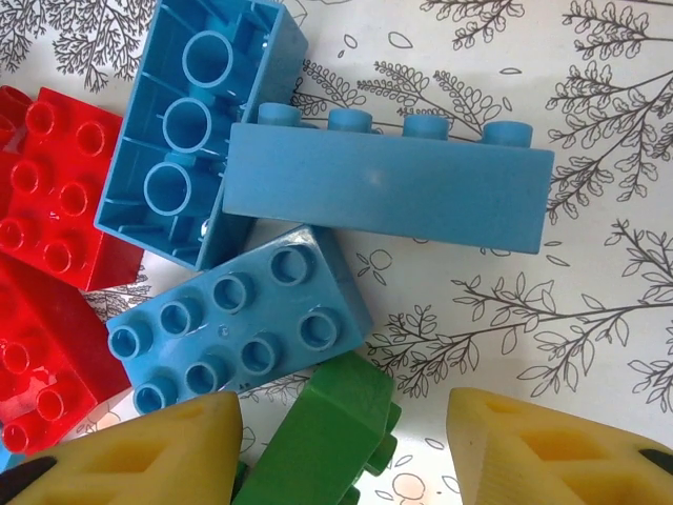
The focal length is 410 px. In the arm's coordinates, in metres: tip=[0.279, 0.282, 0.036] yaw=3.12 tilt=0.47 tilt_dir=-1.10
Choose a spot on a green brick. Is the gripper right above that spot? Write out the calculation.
Green brick: pixel (326, 431)
Spot straight below the gripper: (344, 408)
Offset right in the image ≈ -0.001 m
Offset up in the image ≈ -0.001 m
Image right, in the arm's axes = (cos(yaw), sin(yaw)) = (cos(3.12), sin(3.12)) = (-1.000, 0.022)
Image up, in the arm's axes = (-sin(yaw), cos(yaw)) = (-0.022, -1.000)
Move = offset right * image right + offset up * image up = -0.001 * (-1.000, 0.022) + (-0.001) * (-0.022, -1.000) = (0.001, 0.001) m
Target = tip + move = (0.279, 0.282) + (0.001, 0.001) = (0.280, 0.283) m
Length of the move = sqrt(0.001^2 + 0.001^2) = 0.001 m
Lined up (within 0.02 m)? 0.001 < 0.02, so yes
